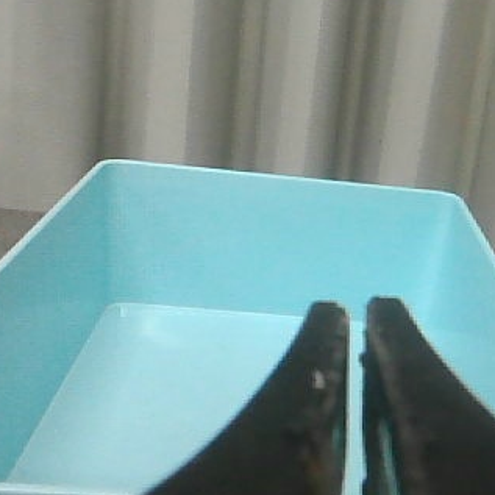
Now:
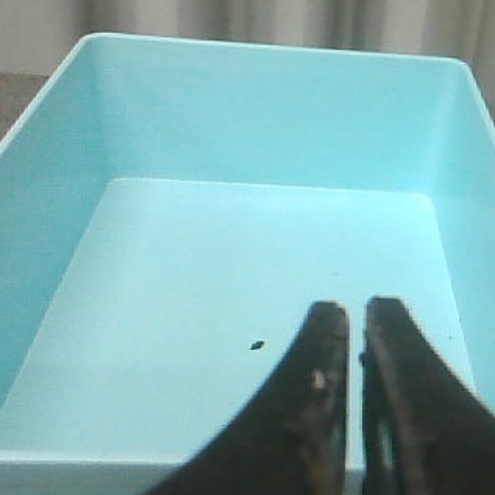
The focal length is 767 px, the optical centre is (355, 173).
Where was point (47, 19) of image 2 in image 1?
[60, 159]
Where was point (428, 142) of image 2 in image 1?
[422, 274]
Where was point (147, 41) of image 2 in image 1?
[159, 167]
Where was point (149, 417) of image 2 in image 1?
out of view
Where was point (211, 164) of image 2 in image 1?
[209, 291]
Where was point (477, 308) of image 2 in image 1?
hidden
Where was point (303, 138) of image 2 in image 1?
[301, 266]
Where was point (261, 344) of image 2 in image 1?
hidden
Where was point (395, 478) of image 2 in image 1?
on the gripper
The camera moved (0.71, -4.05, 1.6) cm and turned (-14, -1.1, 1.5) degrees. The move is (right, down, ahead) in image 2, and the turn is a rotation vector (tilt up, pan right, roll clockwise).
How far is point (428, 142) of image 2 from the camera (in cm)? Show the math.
In image 1: (422, 274)
Lens distortion: small
Corrected for the turn = (422, 274) rotated by (14, 1.1, -1.5) degrees = (437, 84)
Shift in y = 84 - 142 = -58 px
Pixels from centre = 84 - 173 = -89 px
Depth = (focal length × move down - pixels from centre × move ahead) / shift = (767 × (-4.05) - (-89) × 1.6) / (-58) = (-3106.35 - (-142.4)) / (-58) = -2963.95 / (-58) = 51.1 cm
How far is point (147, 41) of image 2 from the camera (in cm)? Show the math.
In image 1: (159, 167)
Lens distortion: small
Corrected for the turn = (159, 167) rotated by (14, 1.1, -1.5) degrees = (166, -19)
Shift in y = -19 - 41 = -60 px
Pixels from centre = -19 - 173 = -192 px
Depth = (focal length × move down - pixels from centre × move ahead) / shift = (767 × (-4.05) - (-192) × 1.6) / (-60) = (-3106.35 - (-307.2)) / (-60) = -2799.15 / (-60) = 46.7 cm
